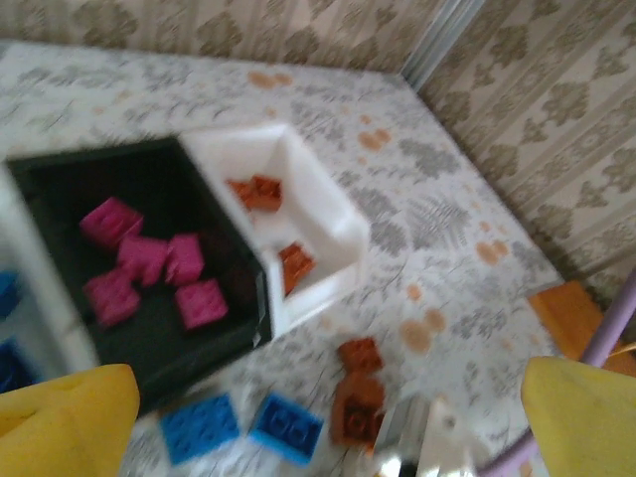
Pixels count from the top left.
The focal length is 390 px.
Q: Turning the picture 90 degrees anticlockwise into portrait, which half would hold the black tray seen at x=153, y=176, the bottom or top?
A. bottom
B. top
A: A
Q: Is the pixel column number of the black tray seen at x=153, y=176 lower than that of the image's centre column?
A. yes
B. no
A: A
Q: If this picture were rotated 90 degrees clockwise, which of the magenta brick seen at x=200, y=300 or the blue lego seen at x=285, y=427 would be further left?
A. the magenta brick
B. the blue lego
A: B
